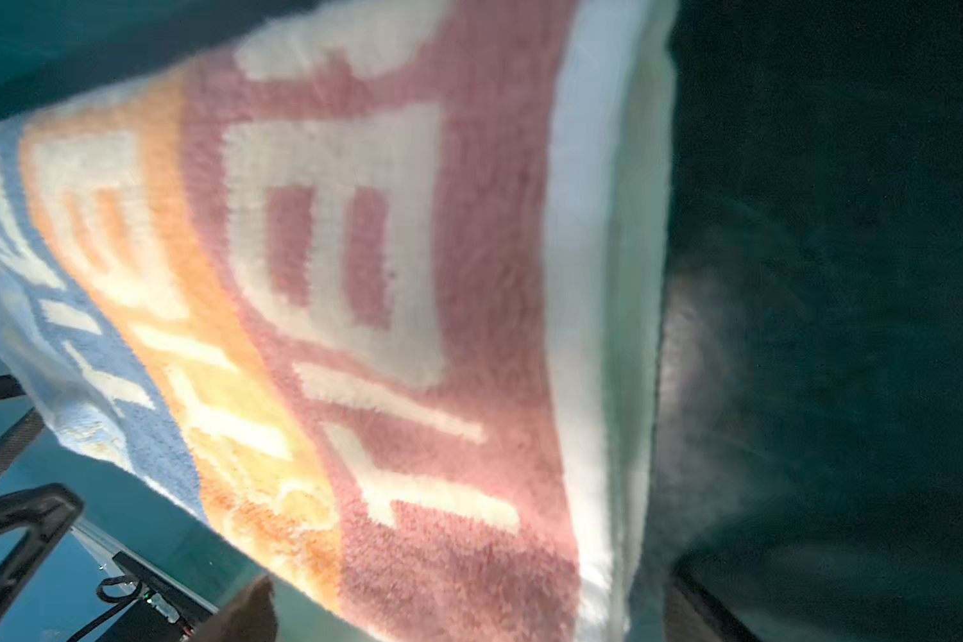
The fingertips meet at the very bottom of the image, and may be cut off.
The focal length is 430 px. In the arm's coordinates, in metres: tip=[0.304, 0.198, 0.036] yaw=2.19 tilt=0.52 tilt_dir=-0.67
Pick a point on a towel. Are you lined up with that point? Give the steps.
Towel: pixel (374, 333)
Spot straight below the gripper: (455, 604)
Error right in the image ≈ -0.019 m
Error up in the image ≈ 0.056 m
Image right, in the arm's axes = (cos(yaw), sin(yaw)) = (cos(2.19), sin(2.19)) = (-0.580, 0.814)
Image up, in the arm's axes = (-sin(yaw), cos(yaw)) = (-0.814, -0.580)
Move = error right × image right + error up × image up = -0.019 × (-0.580, 0.814) + 0.056 × (-0.814, -0.580) = (-0.035, -0.048) m
New position = tip + move = (0.304, 0.198) + (-0.035, -0.048) = (0.269, 0.150) m
Length of the move = √((-0.035)² + (-0.048)²) = 0.059 m
Lined up (within 0.02 m)? 0.059 ≥ 0.02, so no
